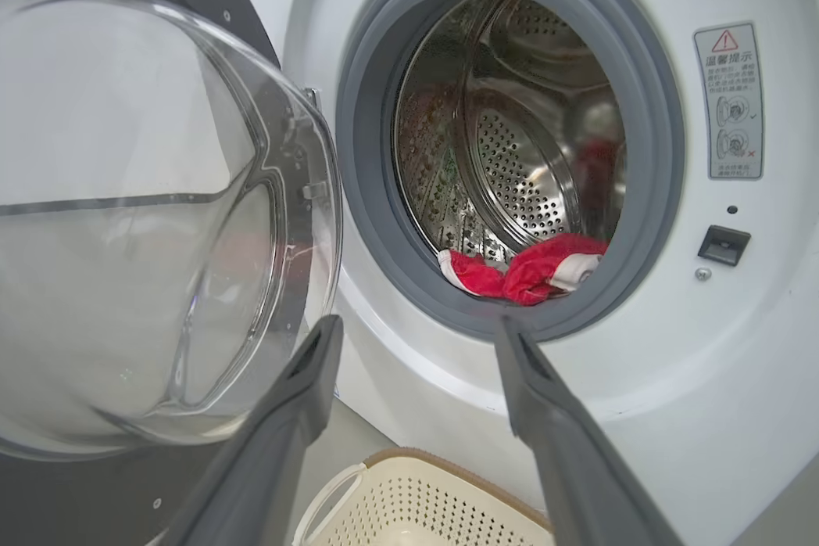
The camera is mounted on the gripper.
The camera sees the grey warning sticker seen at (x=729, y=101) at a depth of 20.6 cm.
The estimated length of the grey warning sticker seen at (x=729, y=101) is 8.3 cm.
